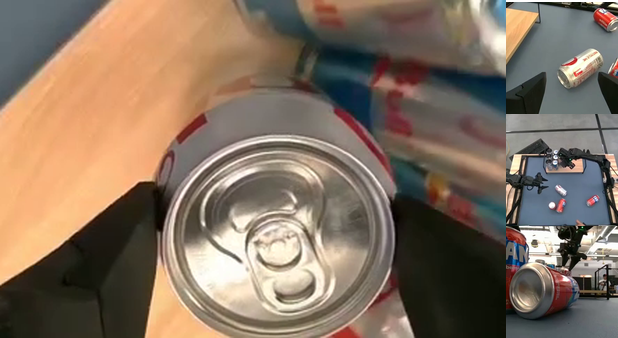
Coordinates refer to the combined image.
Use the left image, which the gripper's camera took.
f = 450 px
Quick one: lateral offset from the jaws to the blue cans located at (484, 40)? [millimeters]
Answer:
Right by 46 mm
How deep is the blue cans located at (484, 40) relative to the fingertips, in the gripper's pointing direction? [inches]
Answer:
0.3 in
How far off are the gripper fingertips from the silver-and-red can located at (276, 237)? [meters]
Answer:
0.008 m
